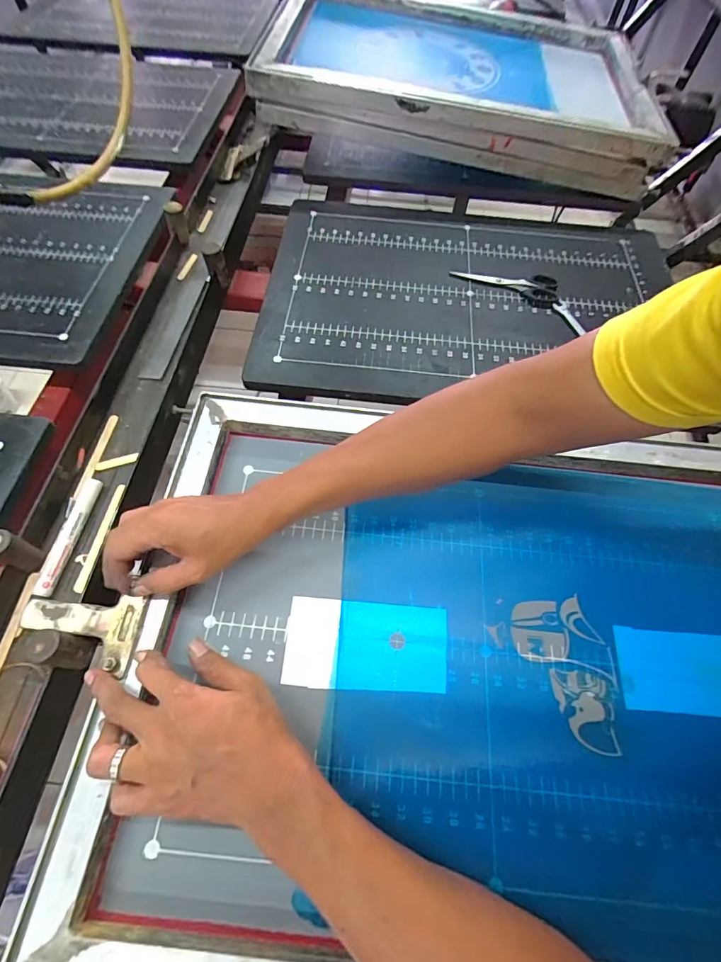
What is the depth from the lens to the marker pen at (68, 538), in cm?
40.1
